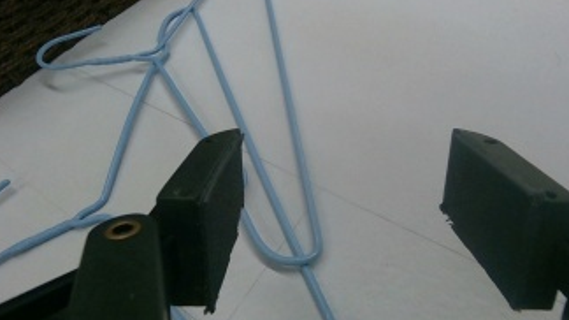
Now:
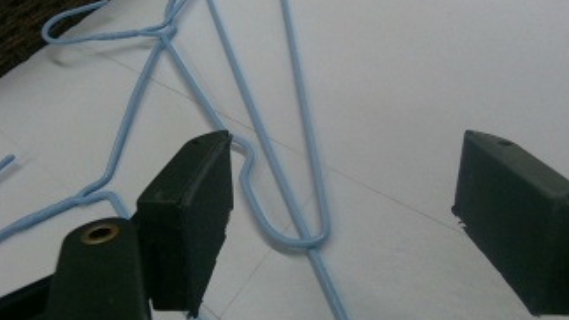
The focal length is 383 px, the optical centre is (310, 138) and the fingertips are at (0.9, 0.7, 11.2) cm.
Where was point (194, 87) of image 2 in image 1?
[188, 110]
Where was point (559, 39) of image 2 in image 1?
[532, 62]
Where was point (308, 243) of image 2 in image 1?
[301, 261]
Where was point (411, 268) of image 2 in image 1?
[400, 282]
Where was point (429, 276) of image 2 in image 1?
[417, 290]
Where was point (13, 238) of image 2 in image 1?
[9, 263]
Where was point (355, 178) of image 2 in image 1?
[345, 197]
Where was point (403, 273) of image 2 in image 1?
[392, 287]
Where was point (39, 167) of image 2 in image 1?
[35, 192]
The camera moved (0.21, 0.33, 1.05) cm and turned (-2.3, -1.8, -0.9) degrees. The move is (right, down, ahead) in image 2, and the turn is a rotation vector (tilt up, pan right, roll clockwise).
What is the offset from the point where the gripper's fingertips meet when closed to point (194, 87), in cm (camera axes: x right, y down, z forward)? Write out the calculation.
In image 1: (188, 110)
Lens distortion: small
Without the rotation = (188, 110) rotated by (2.3, 1.8, 0.9) degrees = (201, 93)
Parallax in x = 201 - 194 = 7 px, too small to triangulate
Estimated depth ≈ 26.5 cm
Right of the camera = (x - centre x) * depth / focal length = (194 - 310) * 26.5 / 383 = -8.0 cm
Down from the camera = (y - centre y) * depth / focal length = (87 - 138) * 26.5 / 383 = -3.5 cm
From the fingertips = (right, down, depth) - fingertips = (-8.0, -3.5, 26.5) - (0.9, 0.7, 11.2) = (-8.9, -4.2, 15.3) cm
Between the fingers? no
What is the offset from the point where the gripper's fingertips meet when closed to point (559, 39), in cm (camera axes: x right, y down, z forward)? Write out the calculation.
In image 1: (532, 62)
Lens distortion: small
Without the rotation = (532, 62) rotated by (2.3, 1.8, 0.9) degrees = (552, 48)
Parallax in y = 48 - 39 = 9 px, too small to triangulate
Estimated depth ≈ 24.2 cm
Right of the camera ≈ 15.9 cm
Down from the camera ≈ -6.3 cm
From the fingertips = (right, down, depth) - fingertips = (15.9, -6.3, 24.2) - (0.9, 0.7, 11.2) = (15.0, -7.0, 13.0) cm
Between the fingers? no
